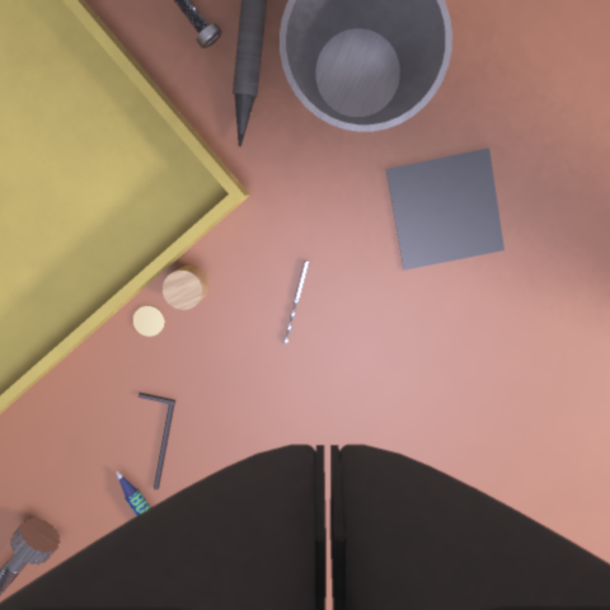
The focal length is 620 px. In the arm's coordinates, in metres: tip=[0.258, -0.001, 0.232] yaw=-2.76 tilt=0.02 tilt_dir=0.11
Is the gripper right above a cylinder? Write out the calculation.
Cylinder: pixel (186, 287)
Where the gripper would land: (329, 268)
Offset right in the picture ≈ -0.085 m
Offset up in the picture ≈ -0.009 m
Picture right, in the arm's axes = (cos(yaw), sin(yaw)) = (cos(-2.76), sin(-2.76)) = (-0.928, -0.372)
Picture up, in the arm's axes = (-sin(yaw), cos(yaw)) = (0.372, -0.928)
Move = offset right × picture right + offset up × picture up = -0.085 × (-0.928, -0.372) + (-0.009) × (0.372, -0.928) = (0.076, 0.040) m
Goal = tip + move = (0.258, -0.001) + (0.076, 0.040) = (0.334, 0.039) m
Length of the move = √(0.076² + 0.040²) = 0.086 m
Lined up (within 0.02 m)? 0.086 ≥ 0.02, so no
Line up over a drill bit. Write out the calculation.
Drill bit: pixel (296, 299)
Where the gripper would land: (329, 268)
Offset right in the picture ≈ -0.021 m
Offset up in the picture ≈ -0.020 m
Picture right, in the arm's axes = (cos(yaw), sin(yaw)) = (cos(-2.76), sin(-2.76)) = (-0.928, -0.372)
Picture up, in the arm's axes = (-sin(yaw), cos(yaw)) = (0.372, -0.928)
Move = offset right × picture right + offset up × picture up = -0.021 × (-0.928, -0.372) + (-0.020) × (0.372, -0.928) = (0.012, 0.026) m
Goal = tip + move = (0.258, -0.001) + (0.012, 0.026) = (0.270, 0.025) m
Length of the move = √(0.012² + 0.026²) = 0.029 m
Lined up before the move (within 0.02 m)? 0.029 ≥ 0.02, so no
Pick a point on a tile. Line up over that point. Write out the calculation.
Tile: pixel (445, 209)
Where the gripper would land: (329, 268)
Offset right in the picture ≈ 0.071 m
Offset up in the picture ≈ 0.037 m
Picture right, in the arm's axes = (cos(yaw), sin(yaw)) = (cos(-2.76), sin(-2.76)) = (-0.928, -0.372)
Picture up, in the arm's axes = (-sin(yaw), cos(yaw)) = (0.372, -0.928)
Move = offset right × picture right + offset up × picture up = 0.071 × (-0.928, -0.372) + 0.037 × (0.372, -0.928) = (-0.052, -0.061) m
Goal = tip + move = (0.258, -0.001) + (-0.052, -0.061) = (0.206, -0.062) m
Length of the move = √((-0.052)² + (-0.061)²) = 0.080 m
Lined up before the move (within 0.02 m)? 0.080 ≥ 0.02, so no
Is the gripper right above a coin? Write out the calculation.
Coin: pixel (149, 320)
Where the gripper would land: (329, 268)
Offset right in the picture ≈ -0.114 m
Offset up in the picture ≈ -0.034 m
Picture right, in the arm's axes = (cos(yaw), sin(yaw)) = (cos(-2.76), sin(-2.76)) = (-0.928, -0.372)
Picture up, in the arm's axes = (-sin(yaw), cos(yaw)) = (0.372, -0.928)
Move = offset right × picture right + offset up × picture up = -0.114 × (-0.928, -0.372) + (-0.034) × (0.372, -0.928) = (0.093, 0.074) m
Goal = tip + move = (0.258, -0.001) + (0.093, 0.074) = (0.351, 0.073) m
Length of the move = √(0.093² + 0.074²) = 0.119 m
Lined up (within 0.02 m)? 0.119 ≥ 0.02, so no
